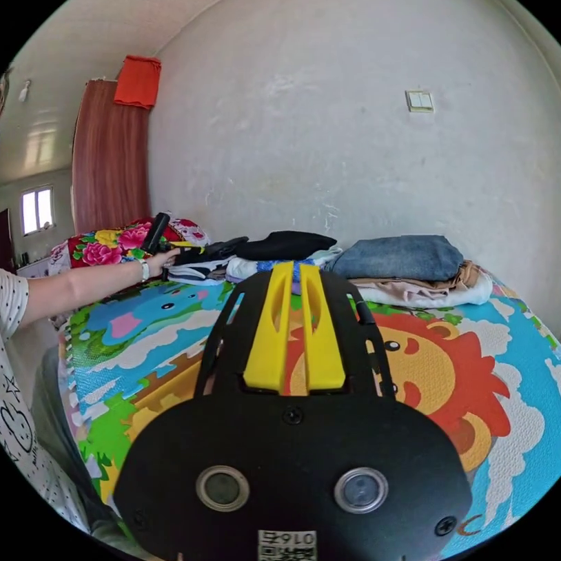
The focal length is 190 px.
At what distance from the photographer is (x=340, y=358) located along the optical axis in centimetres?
6.7

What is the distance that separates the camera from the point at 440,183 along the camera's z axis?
2.100 ft

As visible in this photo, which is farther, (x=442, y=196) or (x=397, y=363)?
(x=442, y=196)

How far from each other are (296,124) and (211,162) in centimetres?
70.9

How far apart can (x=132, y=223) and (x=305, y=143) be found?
4.678 feet

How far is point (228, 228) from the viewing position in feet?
4.402

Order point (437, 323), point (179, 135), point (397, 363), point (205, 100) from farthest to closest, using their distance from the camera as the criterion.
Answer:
point (179, 135)
point (205, 100)
point (437, 323)
point (397, 363)

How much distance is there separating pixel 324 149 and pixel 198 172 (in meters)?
1.025

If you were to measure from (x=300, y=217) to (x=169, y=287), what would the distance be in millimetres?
824

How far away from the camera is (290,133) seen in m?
0.897

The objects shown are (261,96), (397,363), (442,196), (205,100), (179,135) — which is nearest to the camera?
(397,363)

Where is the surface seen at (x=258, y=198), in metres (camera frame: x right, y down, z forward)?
(-0.148, -0.516, 1.153)

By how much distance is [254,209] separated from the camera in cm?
119.3

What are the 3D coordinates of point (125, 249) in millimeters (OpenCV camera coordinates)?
(-997, -178, 999)

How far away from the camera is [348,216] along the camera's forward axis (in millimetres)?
933

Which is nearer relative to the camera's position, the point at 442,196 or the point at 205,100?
the point at 442,196

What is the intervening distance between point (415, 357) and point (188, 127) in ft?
6.582

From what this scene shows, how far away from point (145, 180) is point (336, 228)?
1991mm

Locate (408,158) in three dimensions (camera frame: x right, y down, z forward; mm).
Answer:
(603, -569, 671)

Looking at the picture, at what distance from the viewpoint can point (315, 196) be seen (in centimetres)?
98.1

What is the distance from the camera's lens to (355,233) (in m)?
0.943

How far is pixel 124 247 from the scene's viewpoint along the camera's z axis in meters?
1.004

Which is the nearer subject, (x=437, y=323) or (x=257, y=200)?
(x=437, y=323)
